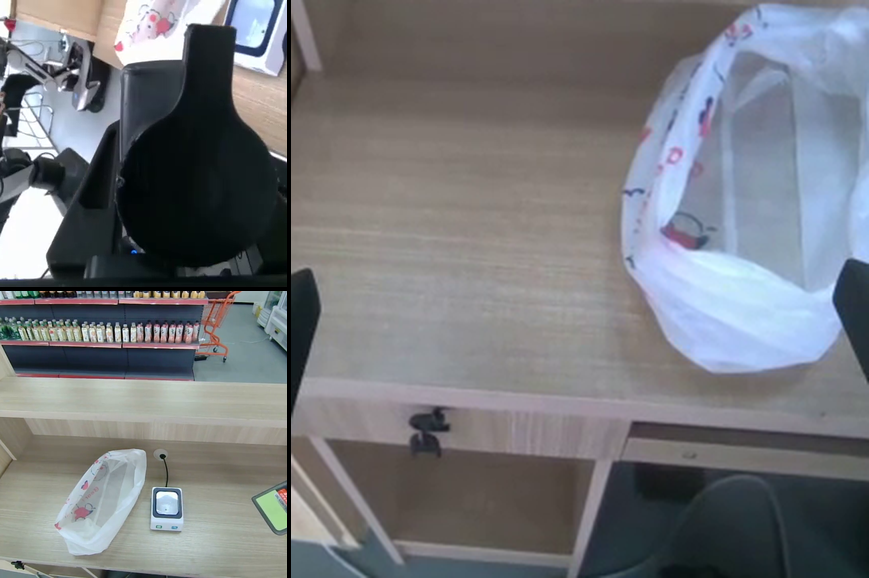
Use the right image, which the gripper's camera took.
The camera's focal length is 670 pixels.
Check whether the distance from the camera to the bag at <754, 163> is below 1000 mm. yes
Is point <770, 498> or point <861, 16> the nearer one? point <861, 16>
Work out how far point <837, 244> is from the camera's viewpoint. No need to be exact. approximately 530 mm
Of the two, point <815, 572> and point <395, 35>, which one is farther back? point <815, 572>
